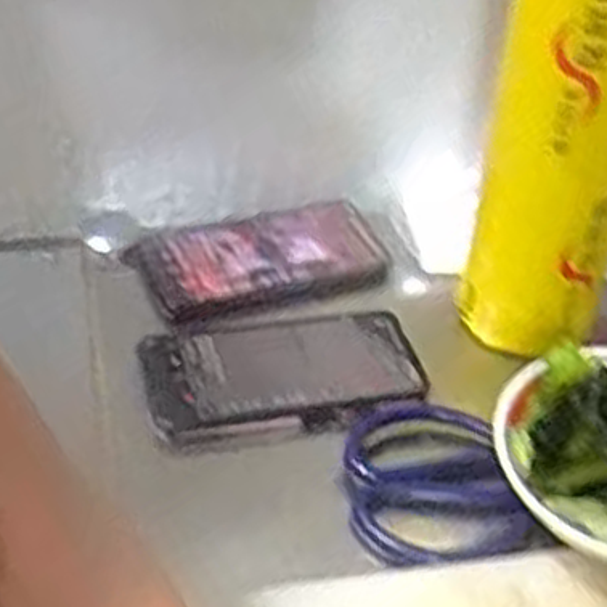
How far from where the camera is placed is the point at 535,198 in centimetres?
65.1

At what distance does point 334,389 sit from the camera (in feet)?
2.18

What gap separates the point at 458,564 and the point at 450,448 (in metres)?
0.09

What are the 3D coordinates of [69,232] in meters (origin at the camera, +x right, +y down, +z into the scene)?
(-0.158, -0.048, 0.778)

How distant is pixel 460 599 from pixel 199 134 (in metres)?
0.36

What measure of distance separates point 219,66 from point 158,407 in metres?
0.23

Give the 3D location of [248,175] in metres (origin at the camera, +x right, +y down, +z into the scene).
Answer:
(-0.037, -0.086, 0.774)

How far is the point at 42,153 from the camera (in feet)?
2.47

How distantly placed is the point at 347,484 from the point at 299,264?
187mm

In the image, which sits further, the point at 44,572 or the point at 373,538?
the point at 373,538

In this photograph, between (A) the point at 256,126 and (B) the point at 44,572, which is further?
(A) the point at 256,126

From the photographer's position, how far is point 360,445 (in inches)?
24.79

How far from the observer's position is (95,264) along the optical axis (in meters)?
0.77

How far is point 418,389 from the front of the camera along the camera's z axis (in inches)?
26.63

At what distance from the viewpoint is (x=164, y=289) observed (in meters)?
0.73

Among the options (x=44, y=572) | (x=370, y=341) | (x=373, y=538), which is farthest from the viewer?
(x=370, y=341)

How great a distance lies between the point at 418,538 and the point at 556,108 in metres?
0.24

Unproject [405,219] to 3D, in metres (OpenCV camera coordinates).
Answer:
(0.070, -0.058, 0.773)

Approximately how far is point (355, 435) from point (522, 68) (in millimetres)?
226

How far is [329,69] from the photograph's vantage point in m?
0.73

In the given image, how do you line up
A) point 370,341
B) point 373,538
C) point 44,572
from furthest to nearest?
point 370,341 → point 373,538 → point 44,572

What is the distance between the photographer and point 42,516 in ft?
1.22

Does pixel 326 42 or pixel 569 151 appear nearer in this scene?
pixel 569 151
